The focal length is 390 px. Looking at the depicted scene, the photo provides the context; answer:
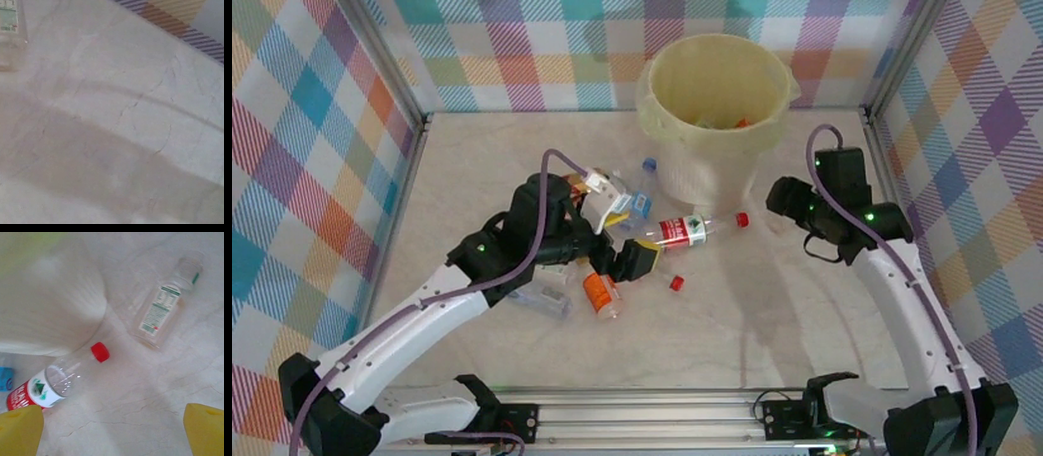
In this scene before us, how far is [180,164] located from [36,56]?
0.237m

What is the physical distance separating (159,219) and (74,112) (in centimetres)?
16.3

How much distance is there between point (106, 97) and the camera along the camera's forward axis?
53.3 centimetres

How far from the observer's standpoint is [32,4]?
23.56 inches

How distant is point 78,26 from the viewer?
23.86 inches

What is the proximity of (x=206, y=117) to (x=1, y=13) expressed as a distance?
1.038 feet

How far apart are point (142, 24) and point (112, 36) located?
7.3cm

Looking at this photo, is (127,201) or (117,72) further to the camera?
(117,72)

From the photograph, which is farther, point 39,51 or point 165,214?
point 39,51

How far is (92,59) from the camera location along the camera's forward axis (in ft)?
1.867

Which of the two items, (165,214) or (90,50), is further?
(90,50)

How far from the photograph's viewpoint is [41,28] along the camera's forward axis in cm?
57.2

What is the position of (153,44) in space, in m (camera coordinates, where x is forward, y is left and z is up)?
(0.645, -0.064, 0.108)

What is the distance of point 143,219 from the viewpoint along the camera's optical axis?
17.23 inches

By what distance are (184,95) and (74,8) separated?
22.0cm

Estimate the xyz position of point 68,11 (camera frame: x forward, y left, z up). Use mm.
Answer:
(619, 70, 159)

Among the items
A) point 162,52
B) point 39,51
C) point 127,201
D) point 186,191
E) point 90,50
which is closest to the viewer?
point 127,201

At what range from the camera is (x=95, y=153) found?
46.8 cm

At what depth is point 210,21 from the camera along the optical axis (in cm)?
72.1

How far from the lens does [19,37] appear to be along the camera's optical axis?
1.509ft

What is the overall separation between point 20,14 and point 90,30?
149mm

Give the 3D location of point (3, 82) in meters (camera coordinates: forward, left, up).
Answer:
(0.482, 0.137, 0.038)

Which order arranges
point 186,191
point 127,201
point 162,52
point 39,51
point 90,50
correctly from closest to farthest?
point 127,201
point 186,191
point 39,51
point 90,50
point 162,52
